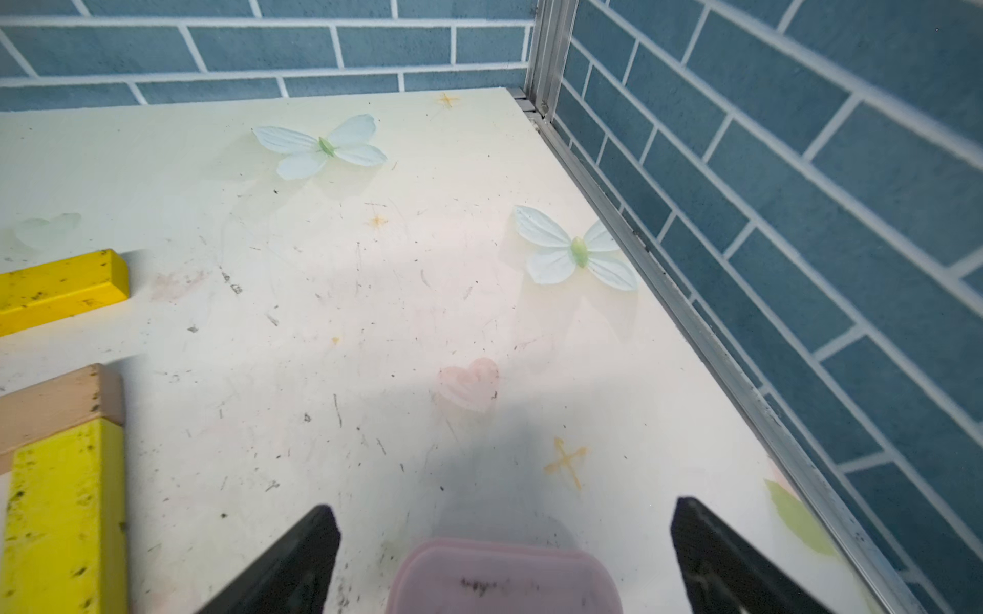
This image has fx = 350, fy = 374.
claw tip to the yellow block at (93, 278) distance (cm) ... 26.1
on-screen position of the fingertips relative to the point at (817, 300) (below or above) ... below
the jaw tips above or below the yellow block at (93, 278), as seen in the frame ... below
